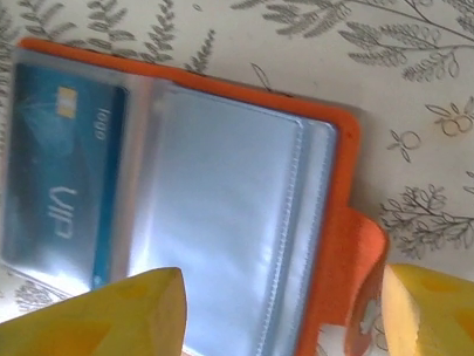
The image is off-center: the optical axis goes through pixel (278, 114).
Please determine the vector pointing from the gripper's fingertips to the dark blue credit card, with components in m along the camera axes (x right, y down, z forward).
Answer:
(-0.081, -0.035, 0.079)
